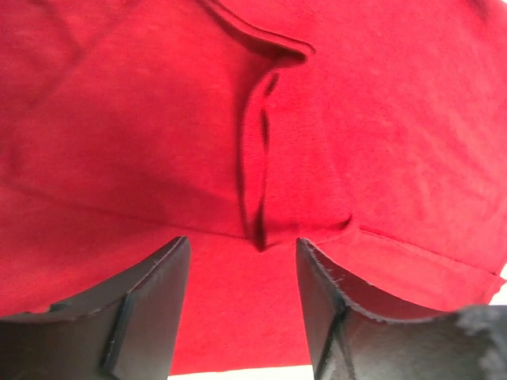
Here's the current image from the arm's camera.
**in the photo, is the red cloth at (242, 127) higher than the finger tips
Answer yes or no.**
yes

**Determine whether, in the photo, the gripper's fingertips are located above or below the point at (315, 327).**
above

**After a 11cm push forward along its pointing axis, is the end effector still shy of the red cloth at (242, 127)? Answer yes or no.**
no

